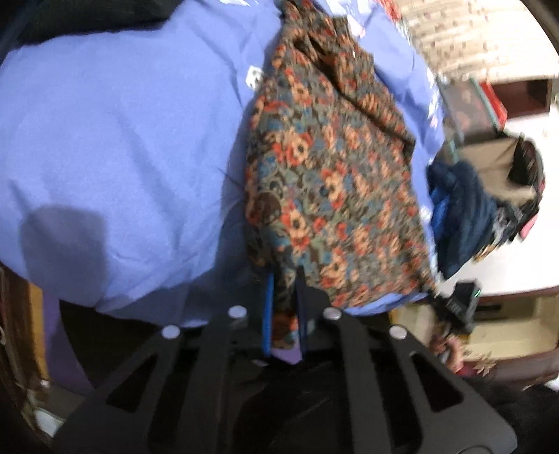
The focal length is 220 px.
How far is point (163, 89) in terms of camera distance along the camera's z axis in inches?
5.08

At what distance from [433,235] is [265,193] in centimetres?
75.8

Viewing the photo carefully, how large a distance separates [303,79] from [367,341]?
0.920 ft

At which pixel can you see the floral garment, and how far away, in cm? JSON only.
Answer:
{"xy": [331, 181], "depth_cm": 23.9}

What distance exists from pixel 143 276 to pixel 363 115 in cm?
42.9

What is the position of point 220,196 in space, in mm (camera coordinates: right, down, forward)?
(-44, -19, 149)

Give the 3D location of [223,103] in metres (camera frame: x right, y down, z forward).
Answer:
(-0.050, -0.103, 0.161)

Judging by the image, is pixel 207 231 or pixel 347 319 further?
pixel 207 231

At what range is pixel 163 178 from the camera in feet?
0.41

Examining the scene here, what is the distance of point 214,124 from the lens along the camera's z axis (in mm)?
155

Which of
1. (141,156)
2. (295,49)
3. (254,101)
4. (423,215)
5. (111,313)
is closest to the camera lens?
(111,313)

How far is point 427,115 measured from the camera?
656 mm

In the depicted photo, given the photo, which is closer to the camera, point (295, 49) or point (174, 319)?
point (174, 319)

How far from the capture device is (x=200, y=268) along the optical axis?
0.14 meters

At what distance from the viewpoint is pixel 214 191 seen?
148 mm

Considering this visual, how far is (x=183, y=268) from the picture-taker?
5.05 inches

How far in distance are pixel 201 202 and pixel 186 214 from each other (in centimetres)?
1.4

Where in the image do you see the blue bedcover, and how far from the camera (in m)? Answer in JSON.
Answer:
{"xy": [115, 146], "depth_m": 0.106}

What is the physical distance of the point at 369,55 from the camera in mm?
419
